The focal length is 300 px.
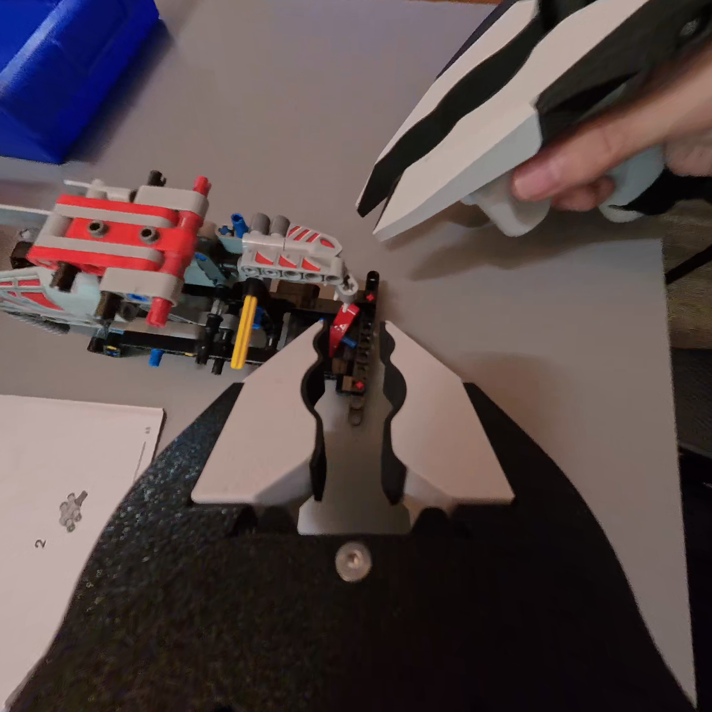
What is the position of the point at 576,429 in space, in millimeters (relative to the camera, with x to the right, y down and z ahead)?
(115, 38, 155)

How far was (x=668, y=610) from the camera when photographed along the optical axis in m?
0.130

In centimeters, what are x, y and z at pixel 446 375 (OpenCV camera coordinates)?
(3.0, 0.6, 9.9)

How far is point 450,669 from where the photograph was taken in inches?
1.55

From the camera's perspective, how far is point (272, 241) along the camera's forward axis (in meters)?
0.113

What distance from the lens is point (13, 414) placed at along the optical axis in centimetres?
17.3

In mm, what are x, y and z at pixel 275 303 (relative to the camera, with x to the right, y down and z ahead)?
(-41, -27, 154)

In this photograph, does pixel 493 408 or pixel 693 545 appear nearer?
pixel 493 408

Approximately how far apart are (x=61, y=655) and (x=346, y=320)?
12.6cm

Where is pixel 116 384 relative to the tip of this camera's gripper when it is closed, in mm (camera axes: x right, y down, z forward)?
(-141, 31, 23)

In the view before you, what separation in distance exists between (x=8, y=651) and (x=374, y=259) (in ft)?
0.872

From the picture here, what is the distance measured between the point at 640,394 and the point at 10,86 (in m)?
0.407

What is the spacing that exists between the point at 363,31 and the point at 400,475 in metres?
0.365

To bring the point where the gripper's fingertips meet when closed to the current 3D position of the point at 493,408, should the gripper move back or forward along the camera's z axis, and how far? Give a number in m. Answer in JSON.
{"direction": "back", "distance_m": 0.066}

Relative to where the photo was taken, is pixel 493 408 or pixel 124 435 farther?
pixel 124 435

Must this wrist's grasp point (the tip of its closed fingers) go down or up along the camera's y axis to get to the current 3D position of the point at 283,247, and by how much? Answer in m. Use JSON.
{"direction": "up", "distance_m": 0.027}

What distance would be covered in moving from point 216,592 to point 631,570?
0.598ft

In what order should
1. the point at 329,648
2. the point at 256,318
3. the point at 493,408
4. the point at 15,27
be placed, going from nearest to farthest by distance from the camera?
the point at 329,648
the point at 493,408
the point at 256,318
the point at 15,27

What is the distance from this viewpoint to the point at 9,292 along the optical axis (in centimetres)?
10.6

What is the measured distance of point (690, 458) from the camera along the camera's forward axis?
195 millimetres

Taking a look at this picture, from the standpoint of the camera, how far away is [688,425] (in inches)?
7.49

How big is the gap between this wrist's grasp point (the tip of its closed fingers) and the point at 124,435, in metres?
0.142

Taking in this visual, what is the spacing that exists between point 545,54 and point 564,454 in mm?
164

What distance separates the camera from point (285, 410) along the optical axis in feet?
0.280

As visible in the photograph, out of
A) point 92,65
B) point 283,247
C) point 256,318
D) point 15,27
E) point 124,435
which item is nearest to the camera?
point 283,247

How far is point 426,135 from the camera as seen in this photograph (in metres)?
0.133

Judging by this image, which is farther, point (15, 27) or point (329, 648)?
point (15, 27)
